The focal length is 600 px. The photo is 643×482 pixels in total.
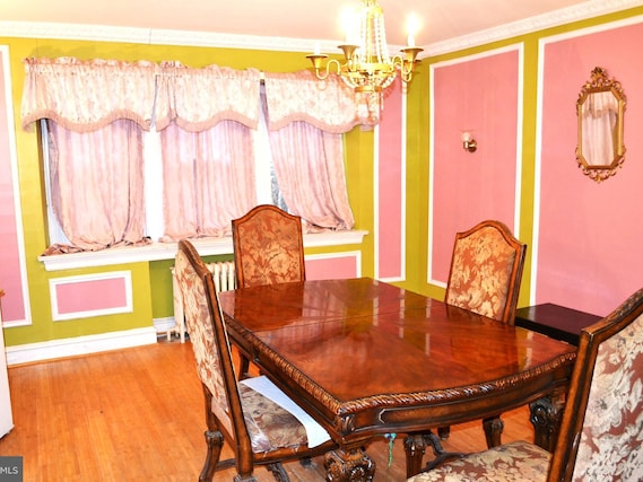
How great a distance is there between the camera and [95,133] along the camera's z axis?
4.55 metres

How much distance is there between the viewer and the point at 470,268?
307 cm

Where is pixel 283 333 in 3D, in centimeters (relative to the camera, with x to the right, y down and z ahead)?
(-16, 38, 245)

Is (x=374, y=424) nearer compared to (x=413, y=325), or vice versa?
(x=374, y=424)

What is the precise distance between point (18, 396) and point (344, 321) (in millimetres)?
2431

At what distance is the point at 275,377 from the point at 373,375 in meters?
0.42

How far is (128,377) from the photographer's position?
4.10 meters

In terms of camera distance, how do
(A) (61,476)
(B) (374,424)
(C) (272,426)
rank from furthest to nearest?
(A) (61,476), (C) (272,426), (B) (374,424)

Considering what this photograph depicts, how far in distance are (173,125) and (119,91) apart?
0.52 m

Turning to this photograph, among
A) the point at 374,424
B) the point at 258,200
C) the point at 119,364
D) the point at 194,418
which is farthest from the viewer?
the point at 258,200

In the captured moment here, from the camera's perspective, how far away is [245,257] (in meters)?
3.67

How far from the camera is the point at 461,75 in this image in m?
5.17

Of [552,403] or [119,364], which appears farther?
[119,364]

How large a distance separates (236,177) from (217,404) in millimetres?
2995

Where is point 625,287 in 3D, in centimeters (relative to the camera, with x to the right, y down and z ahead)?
(194, 30, 388)

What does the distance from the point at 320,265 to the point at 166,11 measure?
248 centimetres

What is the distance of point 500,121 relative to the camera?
15.8 ft

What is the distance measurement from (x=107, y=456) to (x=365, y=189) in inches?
131

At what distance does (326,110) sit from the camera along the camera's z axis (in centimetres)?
521

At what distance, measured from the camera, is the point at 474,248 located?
10.1 ft

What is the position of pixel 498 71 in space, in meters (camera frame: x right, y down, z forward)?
(1.40, -1.34, 4.78)

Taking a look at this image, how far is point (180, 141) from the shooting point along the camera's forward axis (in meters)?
4.89

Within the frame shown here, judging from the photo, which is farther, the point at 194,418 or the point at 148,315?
the point at 148,315
